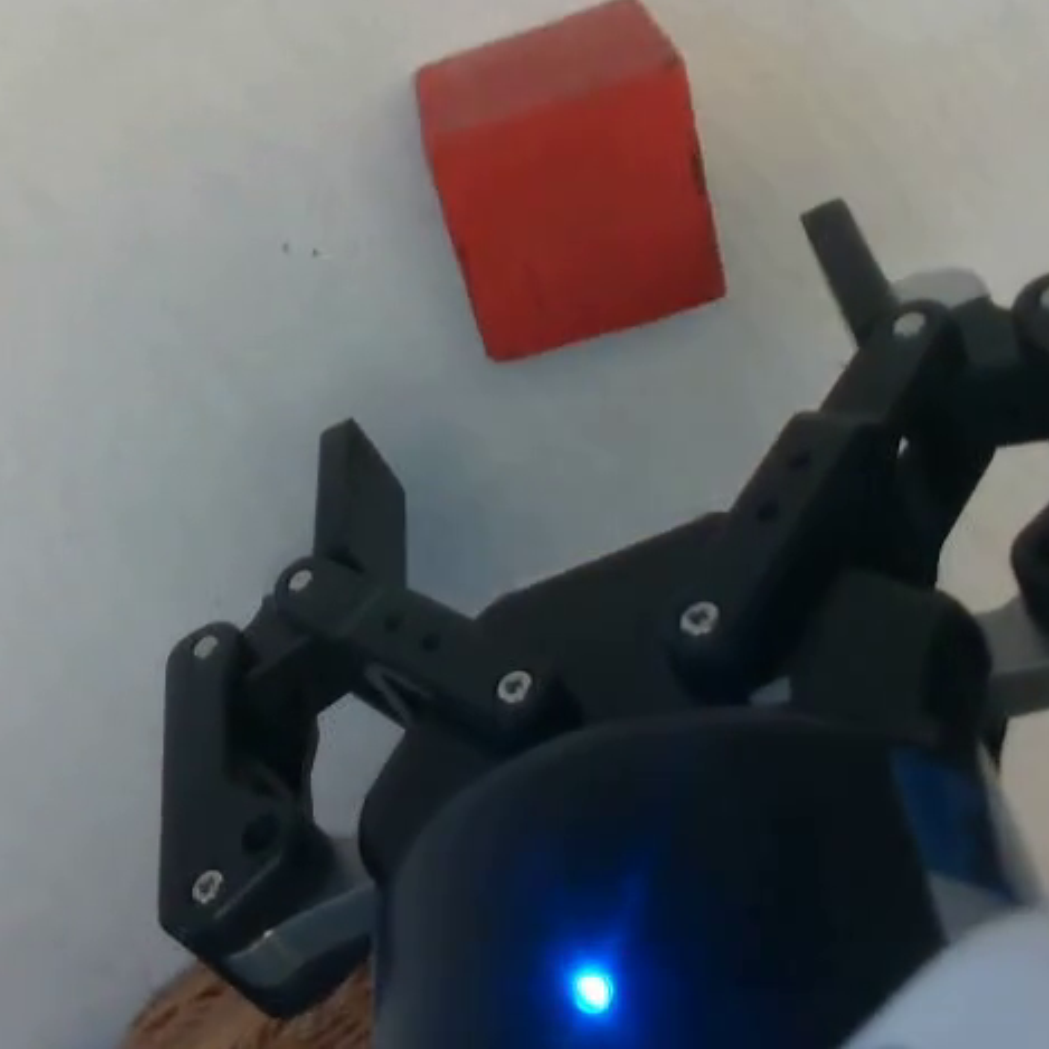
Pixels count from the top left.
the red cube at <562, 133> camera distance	245 mm
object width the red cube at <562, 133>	48 mm
